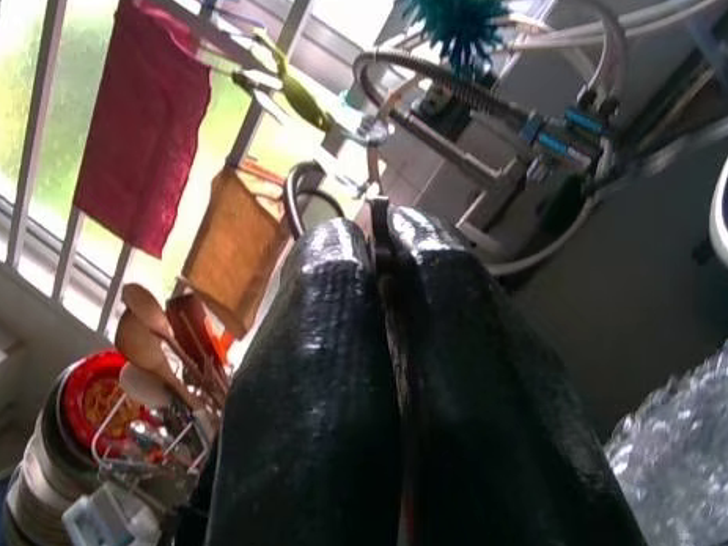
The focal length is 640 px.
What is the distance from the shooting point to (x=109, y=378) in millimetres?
885

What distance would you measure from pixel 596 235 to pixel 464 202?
171 mm

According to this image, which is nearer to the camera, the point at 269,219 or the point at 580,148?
the point at 580,148

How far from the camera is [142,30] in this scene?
2.524ft

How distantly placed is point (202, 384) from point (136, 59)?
1.453ft

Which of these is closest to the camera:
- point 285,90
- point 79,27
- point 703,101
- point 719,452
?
point 719,452

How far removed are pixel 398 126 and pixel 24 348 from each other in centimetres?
80.7

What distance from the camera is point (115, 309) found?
0.988m

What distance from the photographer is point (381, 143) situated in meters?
0.649

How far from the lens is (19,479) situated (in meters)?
0.951

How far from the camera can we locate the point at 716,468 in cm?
16.1

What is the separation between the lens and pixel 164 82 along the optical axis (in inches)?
30.99

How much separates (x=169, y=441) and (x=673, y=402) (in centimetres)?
74.8

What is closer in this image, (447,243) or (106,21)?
(447,243)

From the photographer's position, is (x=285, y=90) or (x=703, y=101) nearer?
(x=703, y=101)

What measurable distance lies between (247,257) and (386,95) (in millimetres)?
300

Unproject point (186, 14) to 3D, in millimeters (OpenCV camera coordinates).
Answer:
(-216, -314, 753)

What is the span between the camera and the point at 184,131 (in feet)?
2.659

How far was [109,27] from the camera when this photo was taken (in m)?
0.823

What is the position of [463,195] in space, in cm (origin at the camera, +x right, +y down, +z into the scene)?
(11.0, -8.7, 71.0)

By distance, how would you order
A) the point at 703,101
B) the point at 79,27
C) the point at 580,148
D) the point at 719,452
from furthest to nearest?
the point at 79,27
the point at 703,101
the point at 580,148
the point at 719,452

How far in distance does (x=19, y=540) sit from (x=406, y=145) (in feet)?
2.764

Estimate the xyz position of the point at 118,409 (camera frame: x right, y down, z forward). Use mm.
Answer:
(-344, 191, 878)
